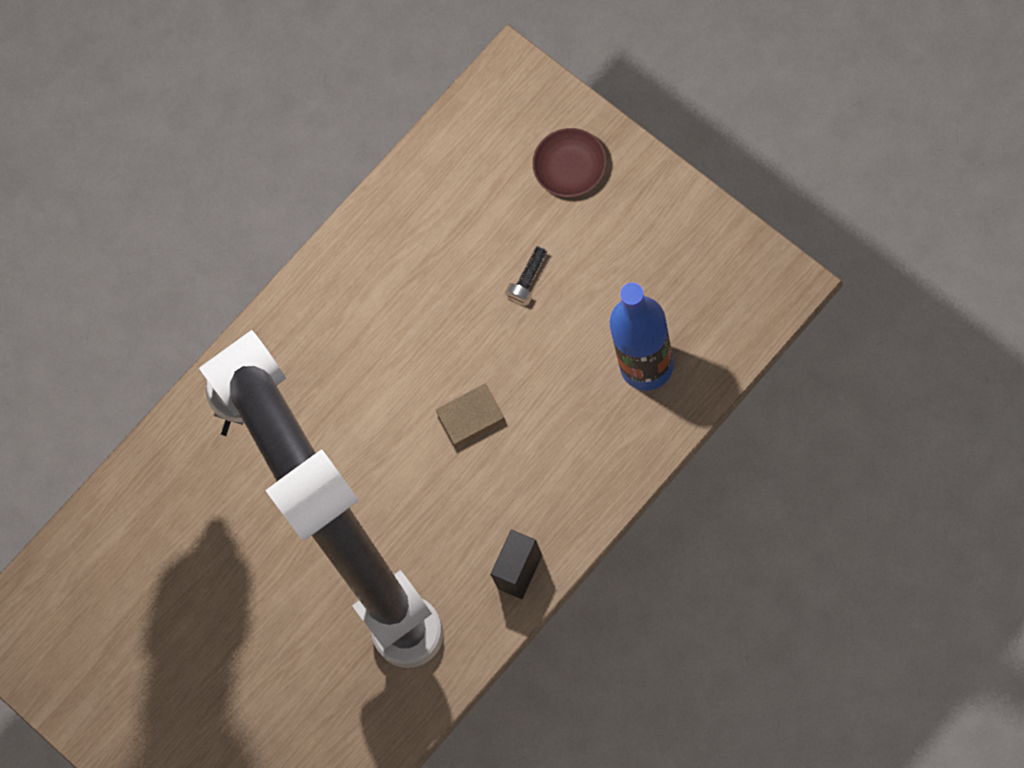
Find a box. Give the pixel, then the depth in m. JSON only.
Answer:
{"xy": [516, 564], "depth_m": 3.623}

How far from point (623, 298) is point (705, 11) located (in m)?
1.448

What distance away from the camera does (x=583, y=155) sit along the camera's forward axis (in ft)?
12.738

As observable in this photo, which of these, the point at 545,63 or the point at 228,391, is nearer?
the point at 228,391

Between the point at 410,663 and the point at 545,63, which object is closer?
the point at 410,663

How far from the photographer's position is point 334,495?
10.021ft

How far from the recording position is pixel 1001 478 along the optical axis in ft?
14.774

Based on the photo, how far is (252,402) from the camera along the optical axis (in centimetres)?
320.1

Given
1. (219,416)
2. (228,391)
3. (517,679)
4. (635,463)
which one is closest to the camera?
(228,391)

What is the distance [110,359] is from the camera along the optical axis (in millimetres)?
4745

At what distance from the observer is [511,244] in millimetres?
3858

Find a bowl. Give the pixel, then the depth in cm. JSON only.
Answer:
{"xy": [569, 162], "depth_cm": 388.2}

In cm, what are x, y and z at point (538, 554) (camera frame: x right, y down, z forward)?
(3.6, 23.3, 368.4)

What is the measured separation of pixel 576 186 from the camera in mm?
3868

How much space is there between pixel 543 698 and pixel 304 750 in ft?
2.867

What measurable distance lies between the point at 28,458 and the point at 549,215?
128.5cm

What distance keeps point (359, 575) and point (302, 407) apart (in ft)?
1.848

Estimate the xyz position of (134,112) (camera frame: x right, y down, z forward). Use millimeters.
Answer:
(-683, -491, 4884)

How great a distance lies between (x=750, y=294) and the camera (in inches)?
149.43
